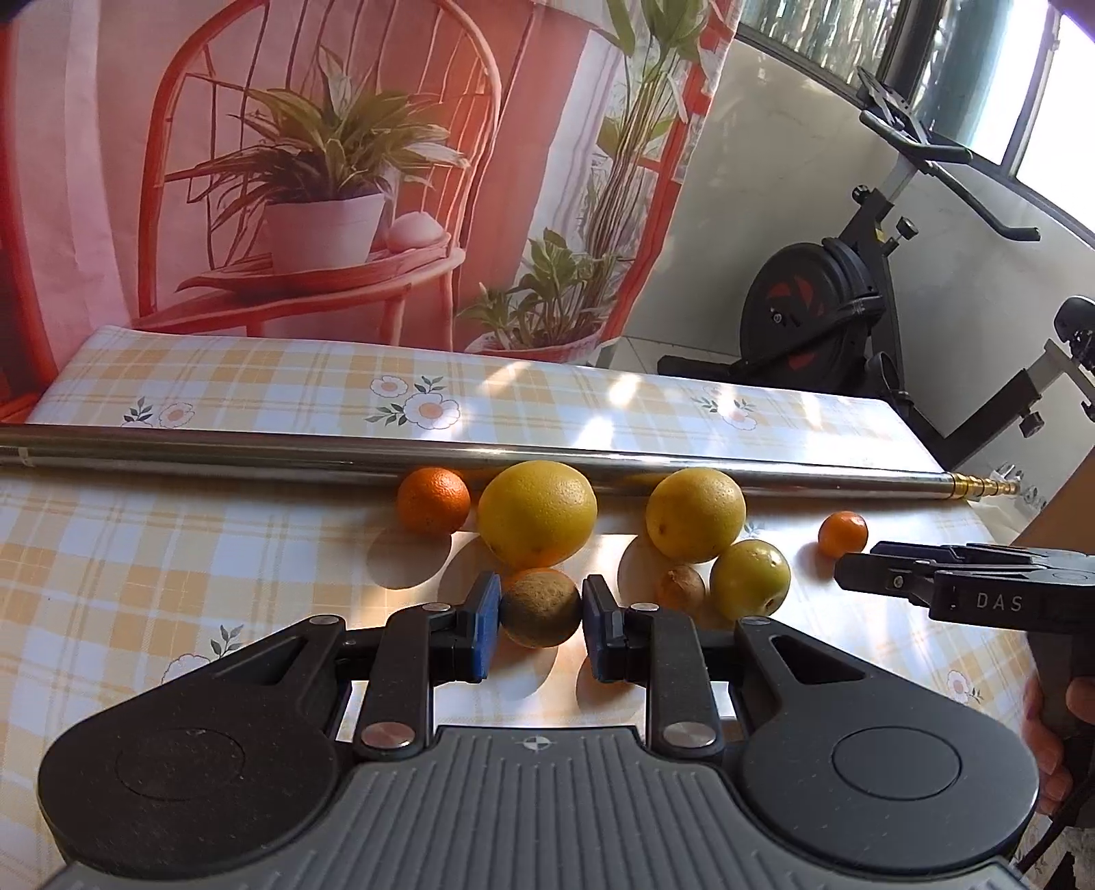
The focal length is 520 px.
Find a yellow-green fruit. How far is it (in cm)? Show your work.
Location: (697, 508)
Edges: (695, 467), (695, 563)
Apparent size = 563 - 467 = 96 px
True size ≈ 5.3 cm
Distance from the camera = focal length · true size / apparent size = 520 · 5.3 / 96 = 28.7 cm
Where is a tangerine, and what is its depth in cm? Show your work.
Location: (431, 498)
Edges: (396, 501), (470, 501)
Apparent size = 470 - 396 = 74 px
True size ≈ 3.7 cm
Distance from the camera = focal length · true size / apparent size = 520 · 3.7 / 74 = 26.0 cm
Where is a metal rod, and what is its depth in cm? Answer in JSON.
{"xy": [111, 449], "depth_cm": 22.1}
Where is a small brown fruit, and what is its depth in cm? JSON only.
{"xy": [682, 591], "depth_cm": 25.4}
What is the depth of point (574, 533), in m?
0.245
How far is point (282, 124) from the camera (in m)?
0.355
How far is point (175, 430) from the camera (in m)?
0.238
